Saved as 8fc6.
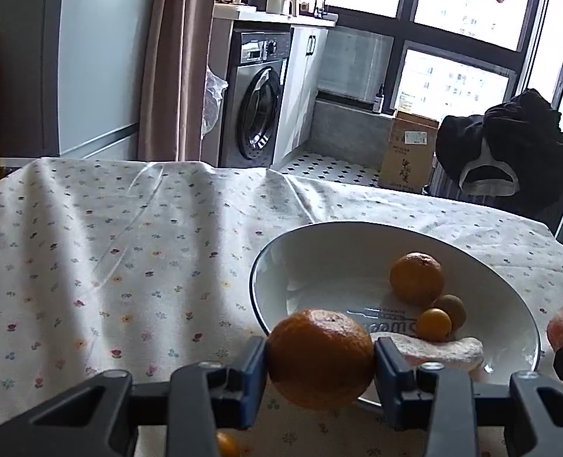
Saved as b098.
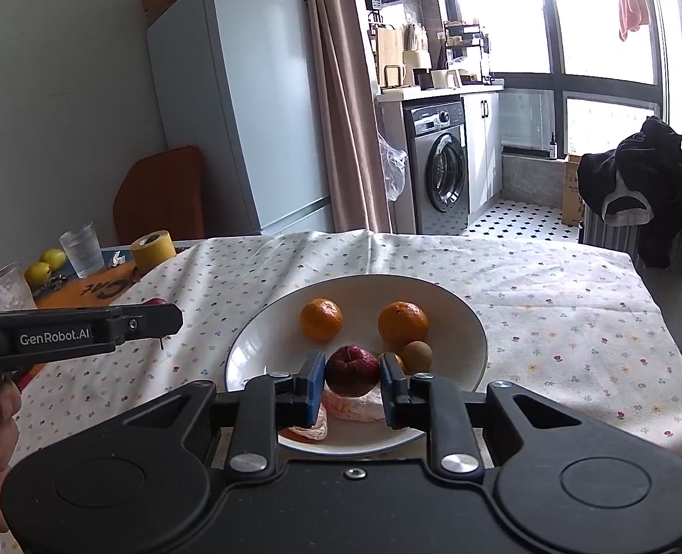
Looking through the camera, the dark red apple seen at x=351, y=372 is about 12 cm away.
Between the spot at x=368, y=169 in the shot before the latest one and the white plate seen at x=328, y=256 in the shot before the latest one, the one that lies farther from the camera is the spot at x=368, y=169 in the shot before the latest one.
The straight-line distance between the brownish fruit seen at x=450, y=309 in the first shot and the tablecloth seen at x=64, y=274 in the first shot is 29 cm.
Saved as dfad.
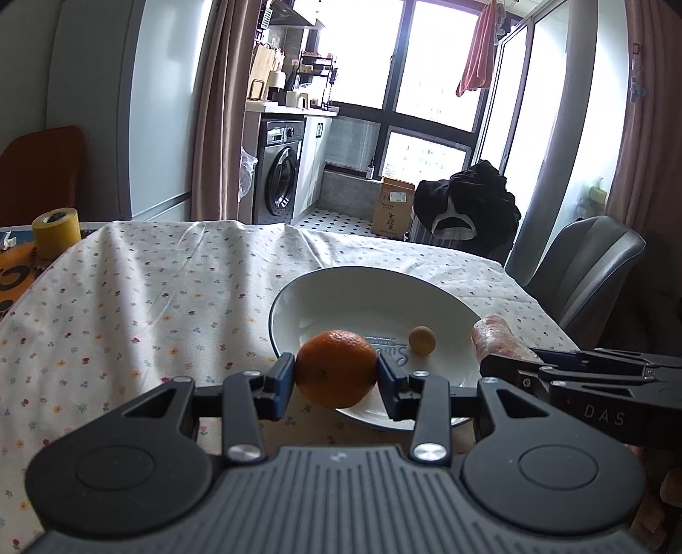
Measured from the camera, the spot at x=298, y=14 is 149 cm away.
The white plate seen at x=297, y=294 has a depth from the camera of 29 cm.
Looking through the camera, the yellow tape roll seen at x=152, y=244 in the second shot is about 57 cm away.
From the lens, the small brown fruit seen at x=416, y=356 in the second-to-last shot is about 27 cm away.
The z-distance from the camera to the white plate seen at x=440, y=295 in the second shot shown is 32 cm.
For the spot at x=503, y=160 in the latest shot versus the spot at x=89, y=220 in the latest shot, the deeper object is the spot at x=503, y=160 in the latest shot.
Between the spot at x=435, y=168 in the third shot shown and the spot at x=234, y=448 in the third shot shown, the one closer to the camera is the spot at x=234, y=448 in the third shot shown.
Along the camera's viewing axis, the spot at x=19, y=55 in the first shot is 83 cm out.
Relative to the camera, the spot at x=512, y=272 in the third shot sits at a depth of 128 cm.
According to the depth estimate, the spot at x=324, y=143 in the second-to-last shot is 123 cm from the camera.
